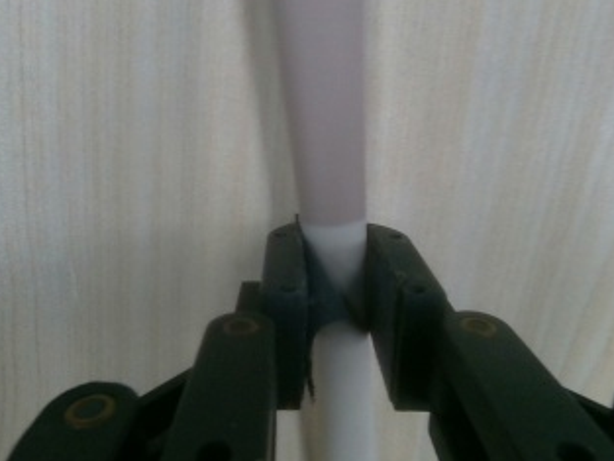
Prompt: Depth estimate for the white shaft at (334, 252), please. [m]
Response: 0.094 m

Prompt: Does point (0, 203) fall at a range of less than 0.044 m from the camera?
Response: no

